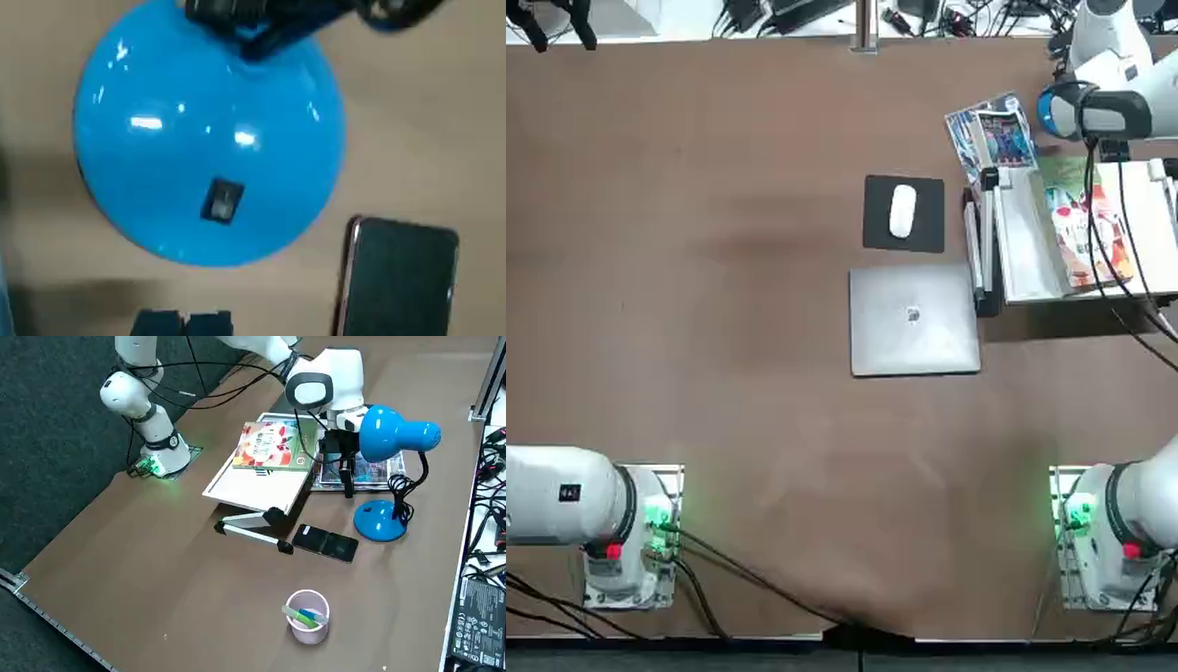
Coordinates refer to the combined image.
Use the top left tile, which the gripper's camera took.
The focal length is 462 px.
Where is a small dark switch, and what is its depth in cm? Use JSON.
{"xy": [219, 198], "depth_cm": 19.9}
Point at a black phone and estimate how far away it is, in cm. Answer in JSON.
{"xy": [394, 296], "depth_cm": 26.1}
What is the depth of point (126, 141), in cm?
21.4
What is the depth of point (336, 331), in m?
0.258
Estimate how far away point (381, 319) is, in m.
0.259
